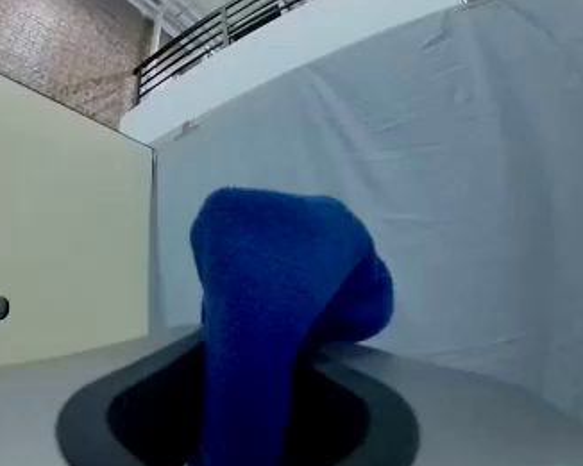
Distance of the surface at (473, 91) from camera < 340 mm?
No.
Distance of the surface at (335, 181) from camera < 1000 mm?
Yes.
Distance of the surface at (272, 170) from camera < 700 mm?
No.
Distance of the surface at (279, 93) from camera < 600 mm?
No.
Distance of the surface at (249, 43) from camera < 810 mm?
No.
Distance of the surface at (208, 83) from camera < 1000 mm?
No.
